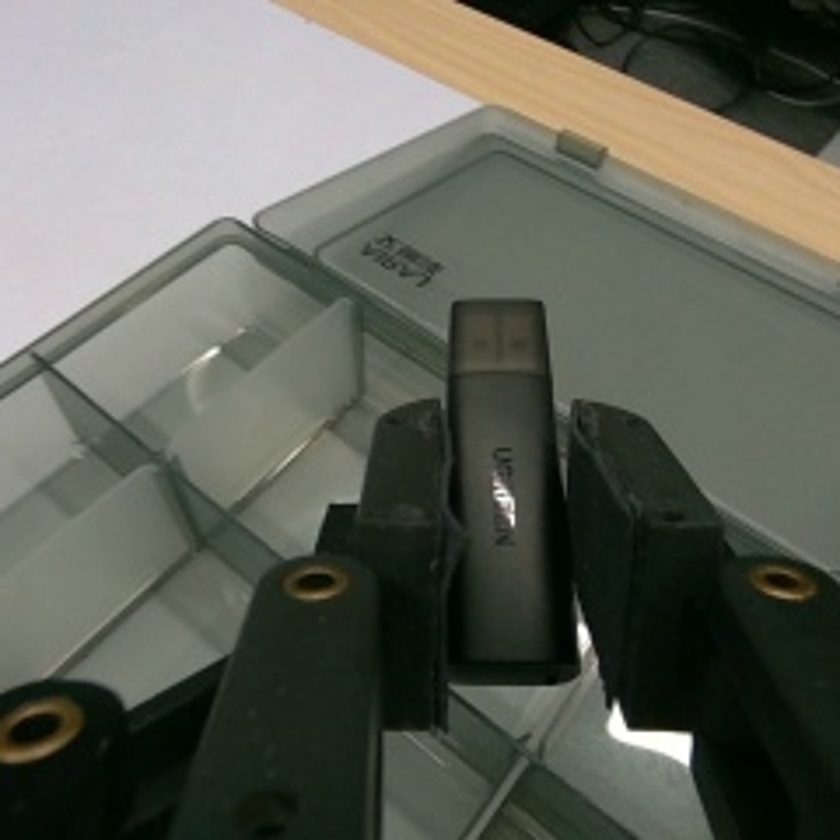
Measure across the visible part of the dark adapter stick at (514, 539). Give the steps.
Physical span: about 5.0 cm
Opposite edges: (514, 302), (514, 684)
Span in pixels = 684 - 302 = 382 px
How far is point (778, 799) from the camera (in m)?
0.061
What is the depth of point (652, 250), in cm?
26.7
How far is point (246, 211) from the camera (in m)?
0.277
